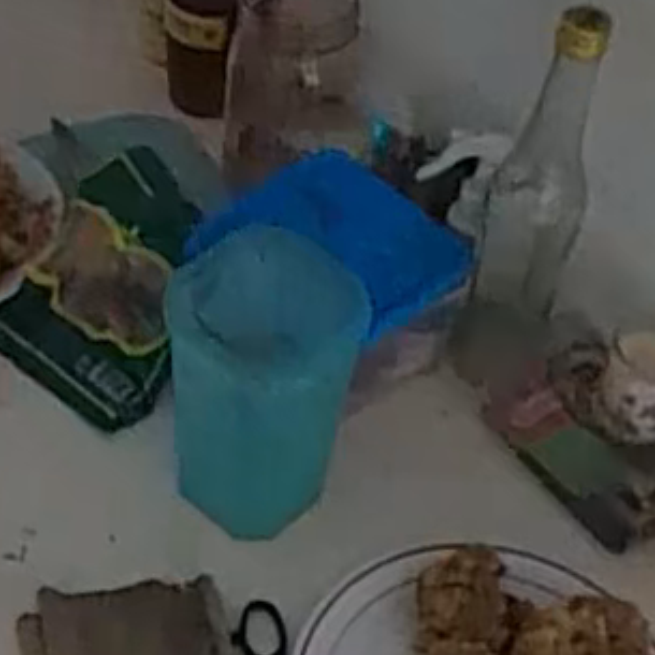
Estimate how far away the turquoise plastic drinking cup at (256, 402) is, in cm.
76.1
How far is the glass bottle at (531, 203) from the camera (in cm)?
77.8
